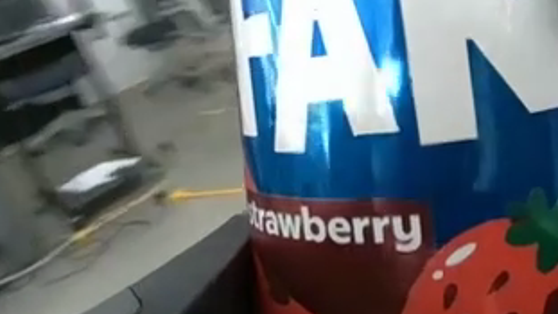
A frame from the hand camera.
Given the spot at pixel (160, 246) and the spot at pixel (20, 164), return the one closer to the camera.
spot at pixel (160, 246)

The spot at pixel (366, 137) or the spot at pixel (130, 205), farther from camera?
spot at pixel (130, 205)

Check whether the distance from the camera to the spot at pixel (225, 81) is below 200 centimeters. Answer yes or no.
no

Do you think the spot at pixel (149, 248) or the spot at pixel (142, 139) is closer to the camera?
spot at pixel (149, 248)

